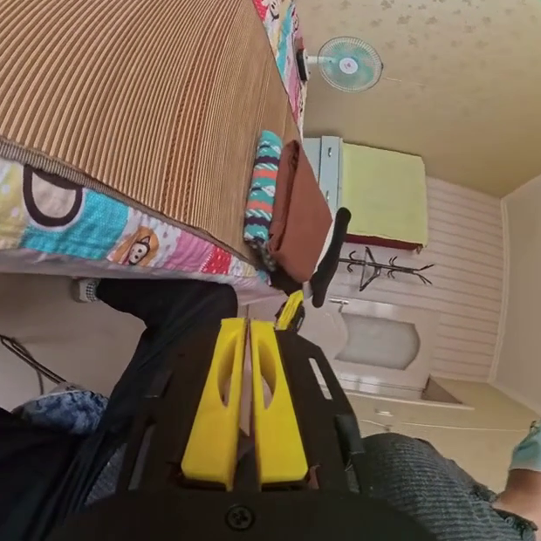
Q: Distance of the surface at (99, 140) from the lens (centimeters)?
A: around 23.4 centimeters
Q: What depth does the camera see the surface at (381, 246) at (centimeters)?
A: around 266.4 centimeters
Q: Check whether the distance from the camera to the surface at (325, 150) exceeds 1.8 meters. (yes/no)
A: yes
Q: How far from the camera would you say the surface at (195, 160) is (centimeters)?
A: around 44.0 centimeters
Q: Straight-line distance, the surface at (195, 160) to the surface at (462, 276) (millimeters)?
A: around 3241 millimeters
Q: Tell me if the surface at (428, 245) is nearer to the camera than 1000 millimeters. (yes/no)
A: no
